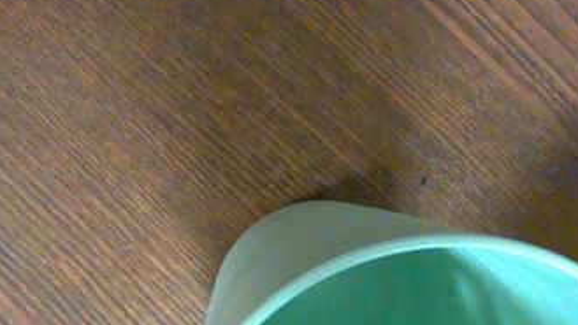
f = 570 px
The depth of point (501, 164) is 17.1 centimetres.
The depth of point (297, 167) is 16.2 centimetres.
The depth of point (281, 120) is 16.0 centimetres.
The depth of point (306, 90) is 16.1 centimetres.
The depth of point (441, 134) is 16.8 centimetres.
